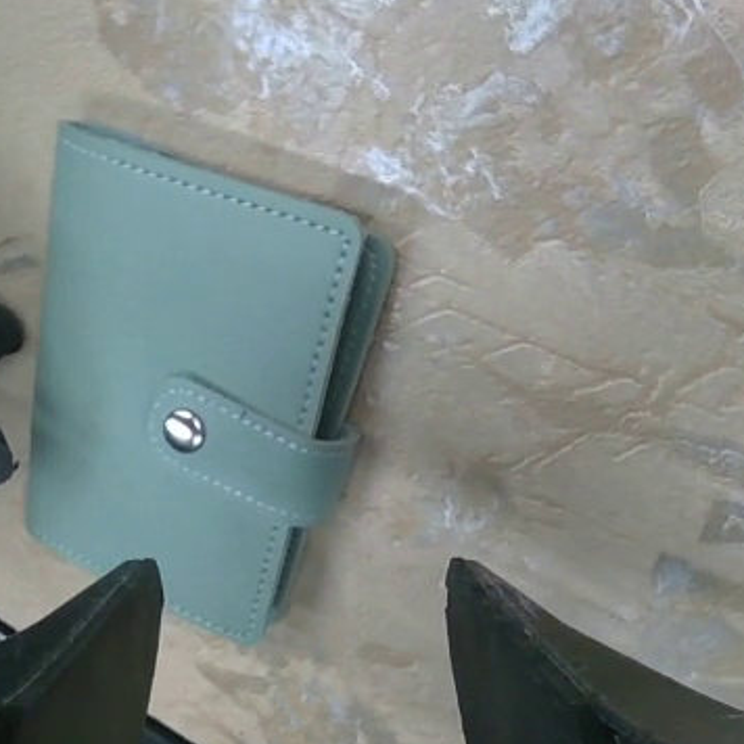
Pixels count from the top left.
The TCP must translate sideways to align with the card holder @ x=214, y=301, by 18 millimetres to the left.
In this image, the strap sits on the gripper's left.
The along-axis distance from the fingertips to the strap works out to 39 millimetres.
